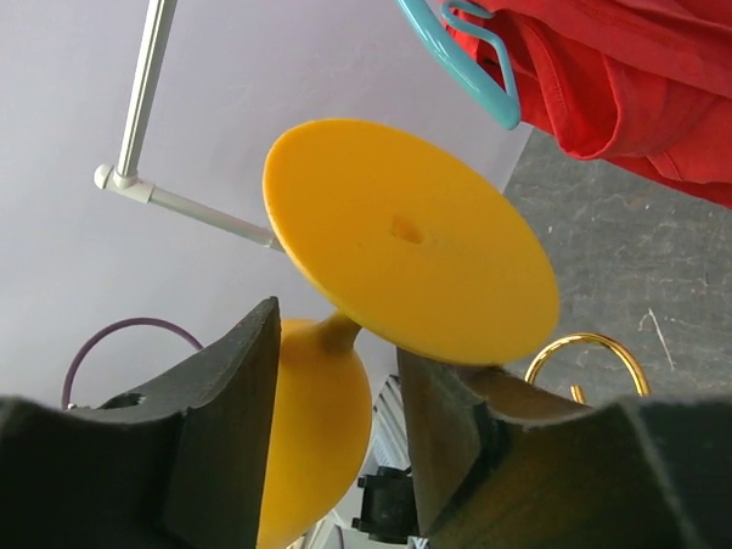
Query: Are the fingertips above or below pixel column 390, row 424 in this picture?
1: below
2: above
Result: 2
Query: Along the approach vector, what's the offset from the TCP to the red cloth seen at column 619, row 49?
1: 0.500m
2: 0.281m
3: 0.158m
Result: 3
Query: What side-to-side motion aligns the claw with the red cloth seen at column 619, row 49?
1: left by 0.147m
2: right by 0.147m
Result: 2
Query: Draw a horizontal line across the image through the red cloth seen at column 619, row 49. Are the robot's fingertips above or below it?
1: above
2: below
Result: 2
